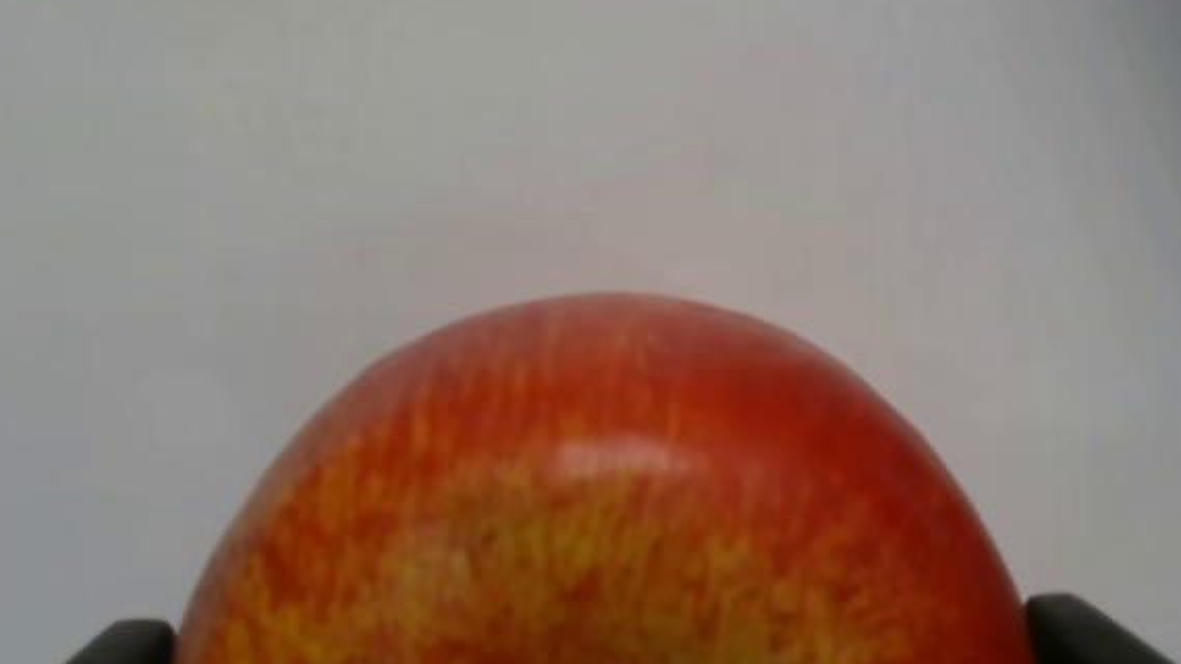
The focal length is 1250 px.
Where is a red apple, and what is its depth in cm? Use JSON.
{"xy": [602, 534], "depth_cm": 9.3}
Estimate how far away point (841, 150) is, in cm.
15.5
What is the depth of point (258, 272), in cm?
15.5
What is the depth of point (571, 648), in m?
0.094
